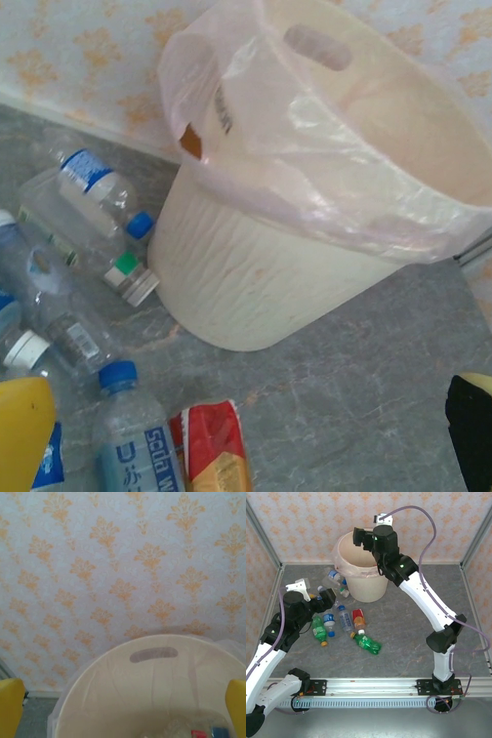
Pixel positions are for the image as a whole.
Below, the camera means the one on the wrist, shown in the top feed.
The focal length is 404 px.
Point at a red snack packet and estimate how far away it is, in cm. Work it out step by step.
Location: (211, 451)
Edge pixels: (182, 455), (243, 444)
Size in the image = √((243 - 182)² + (455 - 444)²) = 62 px
Real size ≈ 5.3 cm
Depth = focal length · real size / size in the image = 404 · 5.3 / 62 = 34.5 cm
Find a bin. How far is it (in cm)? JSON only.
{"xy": [257, 277], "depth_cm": 35.0}
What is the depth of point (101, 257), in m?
0.410
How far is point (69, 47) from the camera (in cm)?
50.7
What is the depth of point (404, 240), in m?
0.275
